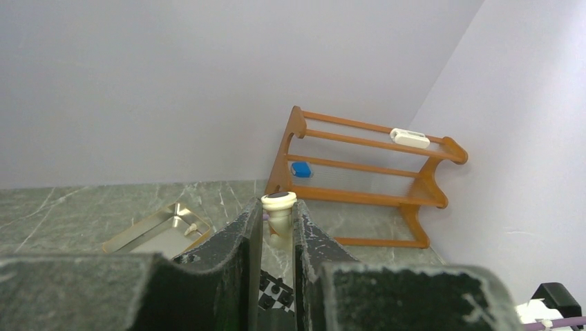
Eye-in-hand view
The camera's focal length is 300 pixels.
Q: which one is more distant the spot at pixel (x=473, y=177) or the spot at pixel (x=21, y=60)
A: spot at pixel (x=473, y=177)
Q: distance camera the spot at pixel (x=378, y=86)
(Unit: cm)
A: 89.8
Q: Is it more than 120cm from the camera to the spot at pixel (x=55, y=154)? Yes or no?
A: no
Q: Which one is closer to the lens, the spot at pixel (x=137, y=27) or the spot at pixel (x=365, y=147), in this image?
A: spot at pixel (x=137, y=27)
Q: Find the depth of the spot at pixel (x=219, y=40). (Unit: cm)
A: 64.9
